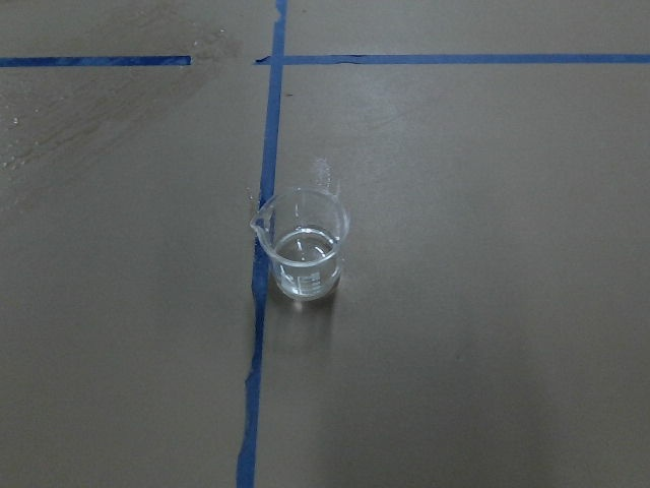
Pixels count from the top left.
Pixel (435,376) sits 11.0 inches from the camera.
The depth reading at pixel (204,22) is 15.9 inches.
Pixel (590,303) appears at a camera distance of 11.7 inches.
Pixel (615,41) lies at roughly 15.4 inches from the camera.
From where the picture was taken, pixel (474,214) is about 12.8 inches away.
